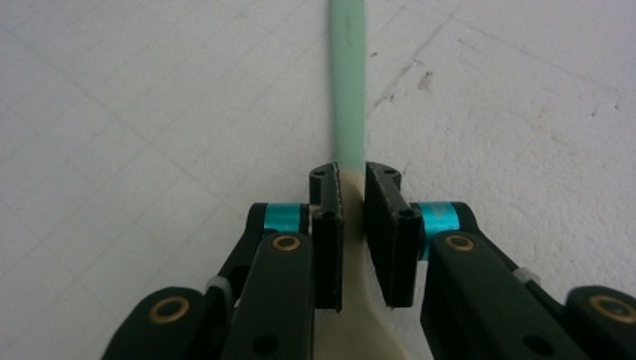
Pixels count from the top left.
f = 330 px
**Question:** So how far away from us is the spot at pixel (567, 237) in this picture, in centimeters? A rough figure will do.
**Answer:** 11 cm

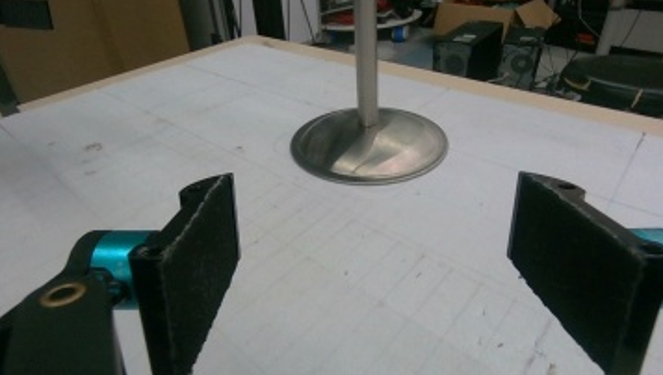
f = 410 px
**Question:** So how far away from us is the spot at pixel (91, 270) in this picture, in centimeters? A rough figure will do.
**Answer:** 7 cm

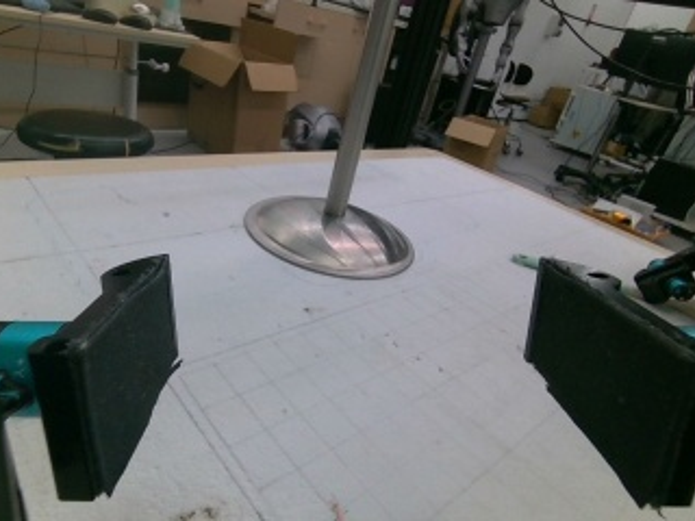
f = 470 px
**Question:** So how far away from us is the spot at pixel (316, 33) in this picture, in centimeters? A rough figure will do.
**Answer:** 274 cm

